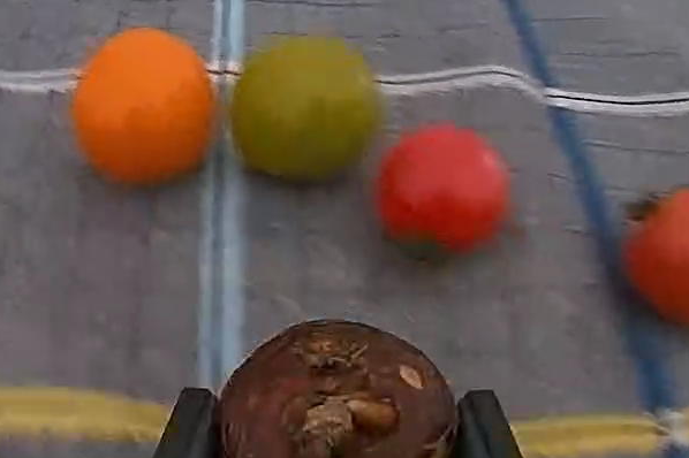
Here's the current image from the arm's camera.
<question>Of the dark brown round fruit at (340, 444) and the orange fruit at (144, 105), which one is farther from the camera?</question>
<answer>orange fruit</answer>
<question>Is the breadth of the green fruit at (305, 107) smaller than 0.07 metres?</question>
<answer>Yes.</answer>
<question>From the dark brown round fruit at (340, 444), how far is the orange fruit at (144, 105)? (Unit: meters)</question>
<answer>0.095</answer>
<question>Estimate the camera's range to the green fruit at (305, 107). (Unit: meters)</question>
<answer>0.162</answer>
